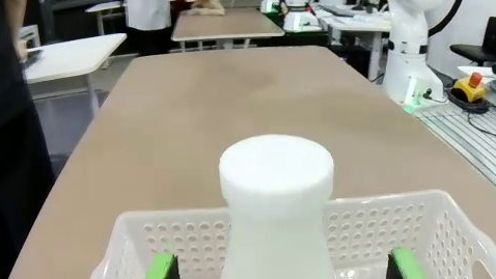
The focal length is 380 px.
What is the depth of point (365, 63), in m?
3.05
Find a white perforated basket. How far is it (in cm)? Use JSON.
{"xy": [463, 263], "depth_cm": 27.5}
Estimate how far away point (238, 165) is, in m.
0.16
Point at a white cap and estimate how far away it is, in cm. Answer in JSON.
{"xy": [271, 174], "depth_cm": 15.1}
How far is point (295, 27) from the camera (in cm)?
207.3
